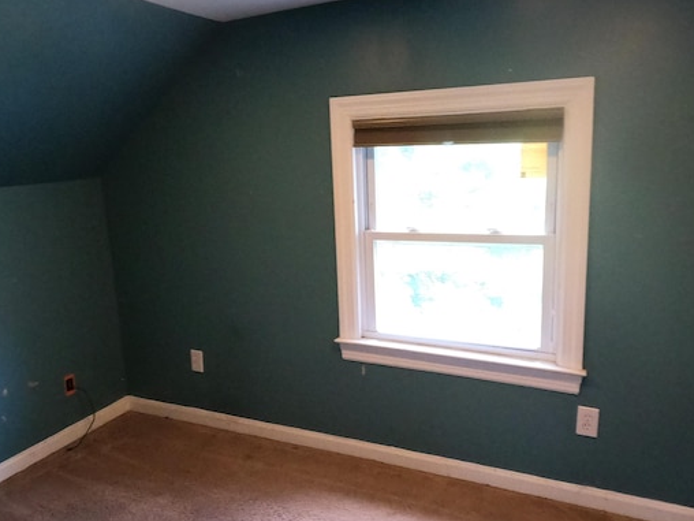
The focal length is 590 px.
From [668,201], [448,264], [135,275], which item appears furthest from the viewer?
[135,275]

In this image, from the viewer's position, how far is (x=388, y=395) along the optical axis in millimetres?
2628

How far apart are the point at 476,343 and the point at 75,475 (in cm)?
188

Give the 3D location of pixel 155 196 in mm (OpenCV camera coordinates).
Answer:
(-955, -319, 2914)

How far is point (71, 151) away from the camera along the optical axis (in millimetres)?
2676

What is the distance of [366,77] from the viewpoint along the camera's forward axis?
2.37m

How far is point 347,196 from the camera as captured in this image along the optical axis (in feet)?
8.19

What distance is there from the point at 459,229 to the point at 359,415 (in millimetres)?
961

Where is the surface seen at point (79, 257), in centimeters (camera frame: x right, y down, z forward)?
(-136, -1, 296)

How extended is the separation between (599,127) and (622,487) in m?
1.34

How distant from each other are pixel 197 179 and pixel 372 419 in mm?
1378

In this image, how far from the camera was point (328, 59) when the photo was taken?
2416 mm

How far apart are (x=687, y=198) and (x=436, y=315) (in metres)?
1.01

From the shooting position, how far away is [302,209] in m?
2.61

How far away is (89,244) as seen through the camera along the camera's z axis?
300 cm

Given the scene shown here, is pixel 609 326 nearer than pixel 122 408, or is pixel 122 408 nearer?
pixel 609 326

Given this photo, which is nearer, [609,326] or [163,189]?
[609,326]

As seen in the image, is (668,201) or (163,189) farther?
(163,189)

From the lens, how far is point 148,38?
2.32 m

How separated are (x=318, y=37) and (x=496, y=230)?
105 cm

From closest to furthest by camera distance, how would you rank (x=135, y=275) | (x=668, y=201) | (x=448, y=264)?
(x=668, y=201), (x=448, y=264), (x=135, y=275)

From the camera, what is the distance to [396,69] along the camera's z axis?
232cm

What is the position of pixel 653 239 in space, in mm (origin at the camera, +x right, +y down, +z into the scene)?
(1042, -69, 2084)
